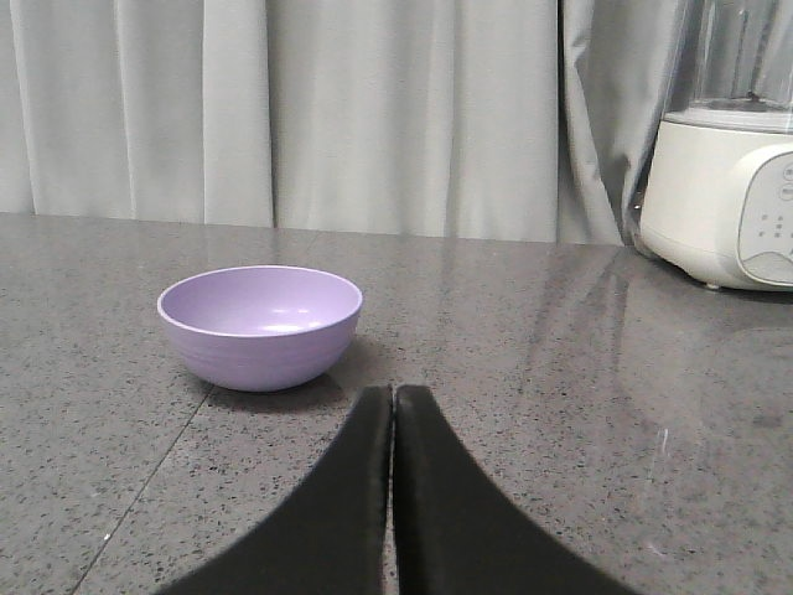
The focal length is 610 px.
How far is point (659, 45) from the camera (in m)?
0.759
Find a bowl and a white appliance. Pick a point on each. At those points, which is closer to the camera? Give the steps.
Bowl: at (260, 324), depth ≈ 46.8 cm
White appliance: at (725, 198), depth ≈ 60.7 cm
Comparison: 46.8 < 60.7
Closer to the camera: bowl
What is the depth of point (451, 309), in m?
0.573
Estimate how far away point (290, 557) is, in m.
0.064
